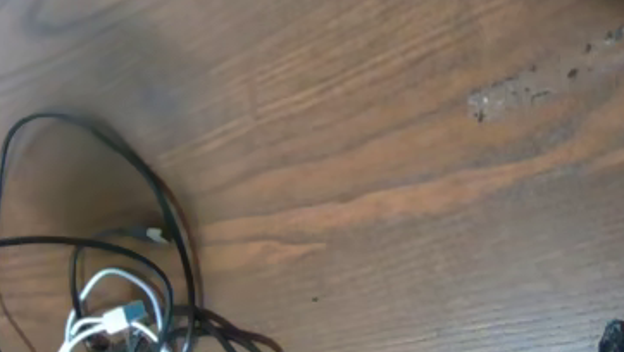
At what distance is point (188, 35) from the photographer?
0.379 meters

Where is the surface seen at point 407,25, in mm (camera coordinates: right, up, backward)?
(50, 77, -285)

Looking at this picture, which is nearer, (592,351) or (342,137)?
(592,351)

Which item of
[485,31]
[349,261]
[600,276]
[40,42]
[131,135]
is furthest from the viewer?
[40,42]

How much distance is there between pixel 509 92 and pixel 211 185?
0.636 ft

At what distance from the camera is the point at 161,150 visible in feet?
1.280

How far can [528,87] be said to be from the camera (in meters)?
0.247

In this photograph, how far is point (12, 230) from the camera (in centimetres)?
49.5

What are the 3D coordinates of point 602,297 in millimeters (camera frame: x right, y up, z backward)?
(123, -51, -225)

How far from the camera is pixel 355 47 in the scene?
0.302 m

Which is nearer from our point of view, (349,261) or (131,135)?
(349,261)

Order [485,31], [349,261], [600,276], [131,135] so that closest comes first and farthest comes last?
1. [600,276]
2. [485,31]
3. [349,261]
4. [131,135]

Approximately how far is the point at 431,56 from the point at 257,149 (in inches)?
4.71

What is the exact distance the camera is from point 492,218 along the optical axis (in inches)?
9.99

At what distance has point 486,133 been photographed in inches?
10.13

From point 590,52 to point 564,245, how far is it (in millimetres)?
84

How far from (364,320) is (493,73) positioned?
0.141 metres

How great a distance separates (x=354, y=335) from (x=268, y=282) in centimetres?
6.4

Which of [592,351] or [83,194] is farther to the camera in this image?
[83,194]

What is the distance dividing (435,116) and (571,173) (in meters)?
0.071

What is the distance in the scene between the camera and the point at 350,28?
30.5cm

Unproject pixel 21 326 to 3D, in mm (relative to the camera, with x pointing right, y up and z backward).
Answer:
(-239, -125, -482)

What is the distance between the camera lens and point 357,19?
30.3cm
